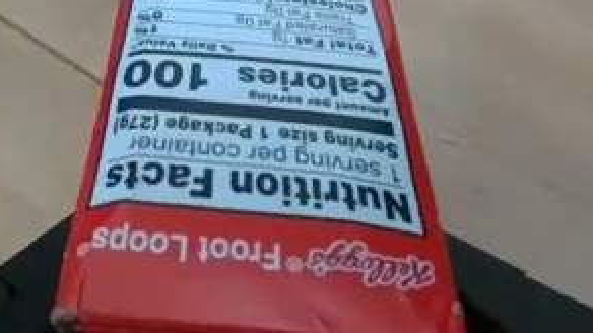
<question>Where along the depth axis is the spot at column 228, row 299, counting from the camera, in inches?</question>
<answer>2.5 in.</answer>
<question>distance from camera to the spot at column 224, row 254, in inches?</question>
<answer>Close to 2.7 in.</answer>
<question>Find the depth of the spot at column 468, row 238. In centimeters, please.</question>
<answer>About 17.5 cm.</answer>
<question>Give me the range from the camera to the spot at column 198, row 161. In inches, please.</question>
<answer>I'd estimate 2.9 in.</answer>
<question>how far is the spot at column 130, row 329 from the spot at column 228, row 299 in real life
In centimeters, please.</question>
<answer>Around 1.0 cm.</answer>
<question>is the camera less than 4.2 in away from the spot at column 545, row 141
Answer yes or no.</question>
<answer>no</answer>
